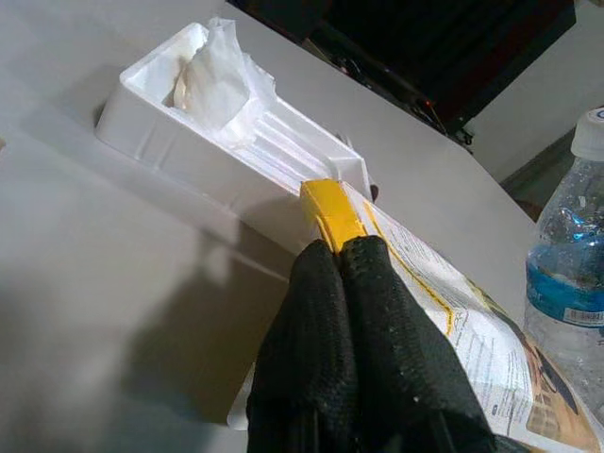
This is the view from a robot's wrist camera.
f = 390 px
Operator: How far back from the lens is the printed packet located at <481, 350>? Round it.
Robot: 12 centimetres
Operator: Can you tell how far the spot at <122, 103> is from the camera? Round it.
Robot: 16 centimetres
Operator: I wonder if the spot at <104, 324> is further away from the camera than the spot at <266, 145>. True or false?
Robot: false
Operator: For this image, determine the depth of the spot at <344, 318>. Round it.
Robot: 7 centimetres
